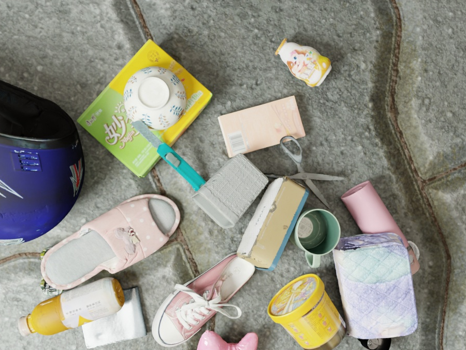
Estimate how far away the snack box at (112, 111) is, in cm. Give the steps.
Opposite edges: (182, 66), (108, 151)
Actual span ≈ 21.2 cm
Span in pixels = √((182 - 108)² + (151 - 66)²) = 113 px
Focal length ≈ 480 px
Depth = focal length · actual span / span in pixels = 480 · 21.2 / 113 = 90.1 cm
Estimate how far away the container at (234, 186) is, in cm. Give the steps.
Opposite edges: (207, 216), (256, 167)
Actual span ≈ 13.0 cm
Span in pixels = √((256 - 207)² + (216 - 167)²) = 69 px
Depth = focal length · actual span / span in pixels = 480 · 13.0 / 69 = 90.4 cm
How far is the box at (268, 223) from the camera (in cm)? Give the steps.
Opposite edges: (293, 180), (253, 265)
Actual span ≈ 17.5 cm
Span in pixels = √((293 - 253)² + (265 - 180)²) = 94 px
Depth = focal length · actual span / span in pixels = 480 · 17.5 / 94 = 89.4 cm
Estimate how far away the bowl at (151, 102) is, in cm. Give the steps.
Opposite edges: (123, 98), (186, 98)
Actual span ≈ 11.2 cm
Span in pixels = 186 - 123 = 63 px
Depth = focal length · actual span / span in pixels = 480 · 11.2 / 63 = 85.3 cm
